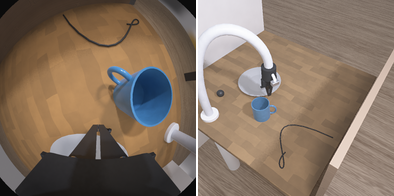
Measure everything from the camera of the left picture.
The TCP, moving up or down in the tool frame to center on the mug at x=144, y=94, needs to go 2 inches up.
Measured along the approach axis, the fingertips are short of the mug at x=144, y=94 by 2 inches.
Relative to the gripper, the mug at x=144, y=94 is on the right.
